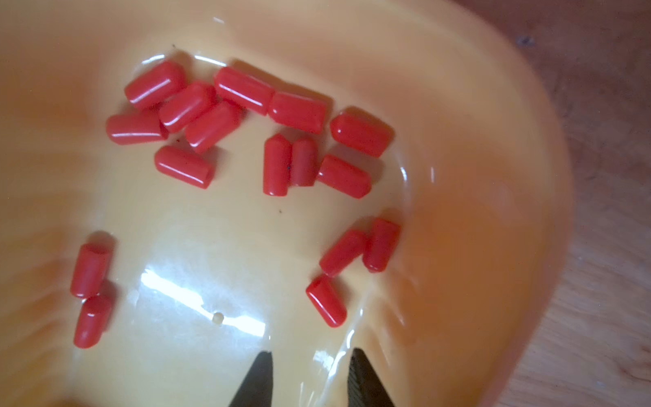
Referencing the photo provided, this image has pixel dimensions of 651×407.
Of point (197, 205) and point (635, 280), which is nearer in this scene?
point (197, 205)

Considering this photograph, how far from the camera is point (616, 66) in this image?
126mm

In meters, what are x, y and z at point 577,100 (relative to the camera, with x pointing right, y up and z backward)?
(0.110, 0.042, -0.127)

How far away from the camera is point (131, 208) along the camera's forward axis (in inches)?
4.83

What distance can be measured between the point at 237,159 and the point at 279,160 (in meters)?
0.021

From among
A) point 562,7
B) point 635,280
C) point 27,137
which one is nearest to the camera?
point 27,137

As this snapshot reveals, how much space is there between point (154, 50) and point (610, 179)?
0.689ft

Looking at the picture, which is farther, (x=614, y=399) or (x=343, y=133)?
(x=614, y=399)

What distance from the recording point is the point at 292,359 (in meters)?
0.141

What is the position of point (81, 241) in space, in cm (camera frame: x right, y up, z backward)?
(-11.6, -1.7, -12.3)

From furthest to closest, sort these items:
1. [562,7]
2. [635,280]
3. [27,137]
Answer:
1. [635,280]
2. [562,7]
3. [27,137]

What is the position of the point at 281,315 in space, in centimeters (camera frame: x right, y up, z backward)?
(-2.3, -5.3, -13.6)

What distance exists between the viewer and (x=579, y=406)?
0.161 metres

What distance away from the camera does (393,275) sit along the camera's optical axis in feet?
0.433

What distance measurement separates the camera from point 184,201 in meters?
0.123

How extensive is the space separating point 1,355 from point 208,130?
0.424ft

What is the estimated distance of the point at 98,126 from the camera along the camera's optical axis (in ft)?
0.371

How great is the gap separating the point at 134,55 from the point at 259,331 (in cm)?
12.8

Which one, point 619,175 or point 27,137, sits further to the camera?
point 619,175

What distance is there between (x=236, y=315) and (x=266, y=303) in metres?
0.017

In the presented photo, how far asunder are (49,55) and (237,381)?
0.505ft

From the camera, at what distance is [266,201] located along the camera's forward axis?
0.411 feet

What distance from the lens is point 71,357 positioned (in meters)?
0.134
